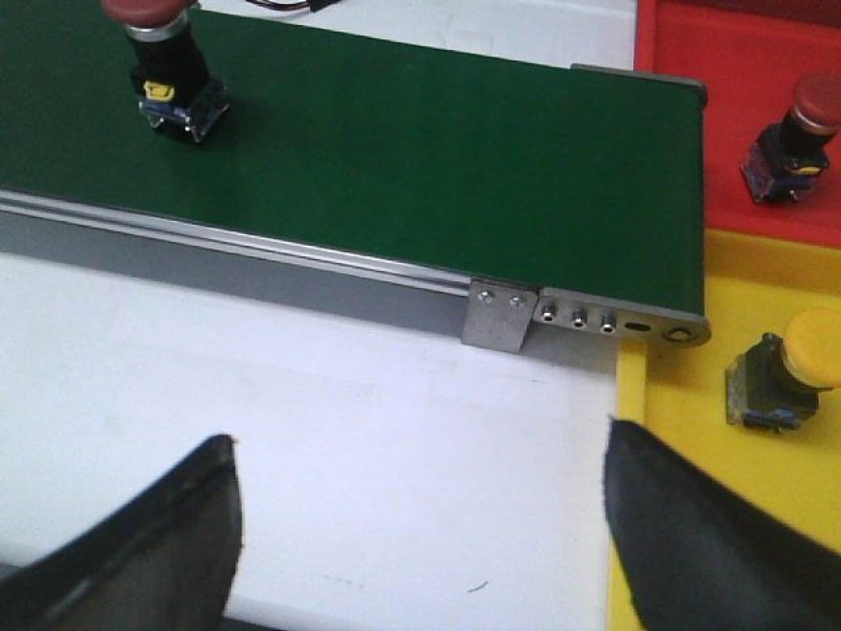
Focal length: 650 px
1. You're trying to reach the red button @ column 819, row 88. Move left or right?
Right.
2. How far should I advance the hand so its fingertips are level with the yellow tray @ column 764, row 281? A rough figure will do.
27 centimeters.
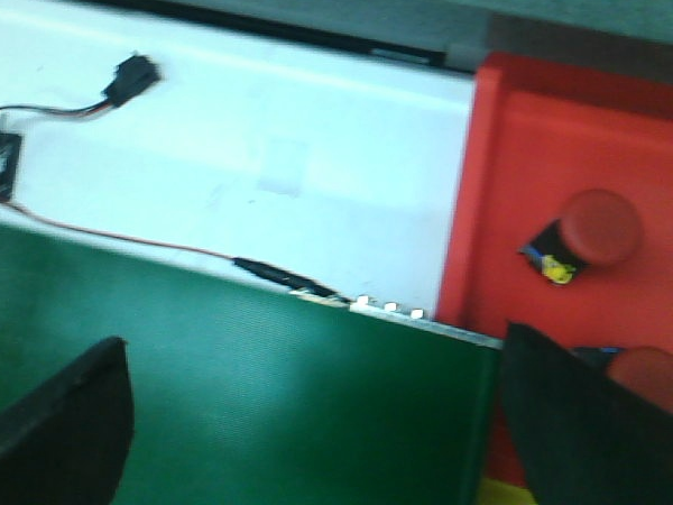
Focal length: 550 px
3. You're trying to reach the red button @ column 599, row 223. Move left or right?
Right.
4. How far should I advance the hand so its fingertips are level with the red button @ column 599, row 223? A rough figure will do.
15 centimeters.
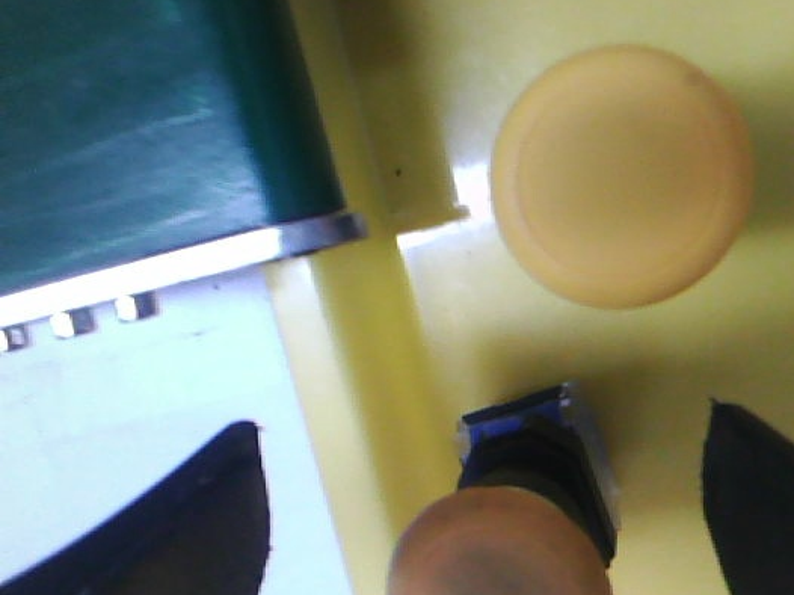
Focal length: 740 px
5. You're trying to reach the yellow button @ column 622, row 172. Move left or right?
Right.
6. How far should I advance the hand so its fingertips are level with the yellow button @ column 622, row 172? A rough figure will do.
1 centimeter.
